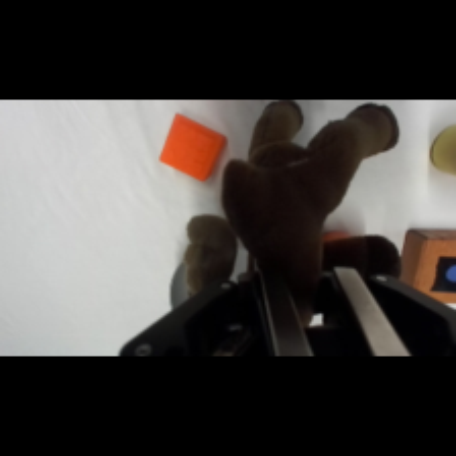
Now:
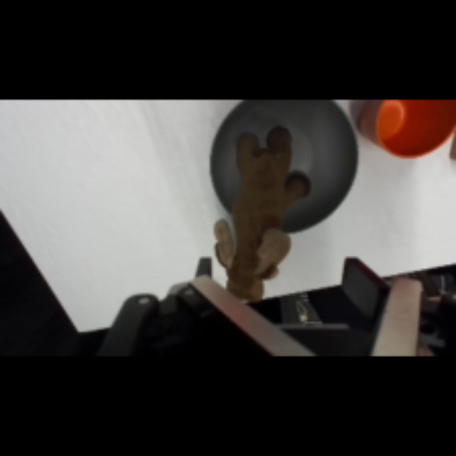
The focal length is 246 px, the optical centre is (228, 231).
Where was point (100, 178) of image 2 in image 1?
[63, 278]
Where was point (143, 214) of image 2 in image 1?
[105, 314]
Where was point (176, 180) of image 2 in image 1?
[140, 286]
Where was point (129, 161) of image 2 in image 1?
[93, 266]
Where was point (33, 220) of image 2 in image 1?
out of view
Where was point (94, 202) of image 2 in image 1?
[56, 299]
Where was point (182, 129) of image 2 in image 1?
[147, 243]
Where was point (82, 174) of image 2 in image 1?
[45, 273]
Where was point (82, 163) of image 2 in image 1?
[45, 264]
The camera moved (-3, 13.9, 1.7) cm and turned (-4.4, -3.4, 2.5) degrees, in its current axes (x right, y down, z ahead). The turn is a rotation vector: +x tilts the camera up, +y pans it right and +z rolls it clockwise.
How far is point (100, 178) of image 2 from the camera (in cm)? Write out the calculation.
Same point in image 1: (63, 278)
Lens distortion: small
With the camera's turn undone = (63, 278) rotated by (4.4, 3.4, -2.5) degrees = (87, 264)
Shift in y = 264 - 178 = 86 px
Pixels from centre = 264 - 231 = 33 px
Depth = (focal length * move down - pixels from centre * move ahead) / shift = (246 * 13.9 - 33 * 1.7) / 86 = (3419.4 - 56.1) / 86 = 3363.3 / 86 = 39.1 cm
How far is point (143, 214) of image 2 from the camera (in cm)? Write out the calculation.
Same point in image 1: (105, 314)
Lens distortion: small
With the camera's turn undone = (105, 314) rotated by (4.4, 3.4, -2.5) degrees = (128, 296)
Shift in y = 296 - 214 = 82 px
Pixels from centre = 296 - 231 = 65 px
Depth = (focal length * move down - pixels from centre * move ahead) / shift = (246 * 13.9 - 65 * 1.7) / 82 = (3419.4 - 110.5) / 82 = 3308.9 / 82 = 40.4 cm
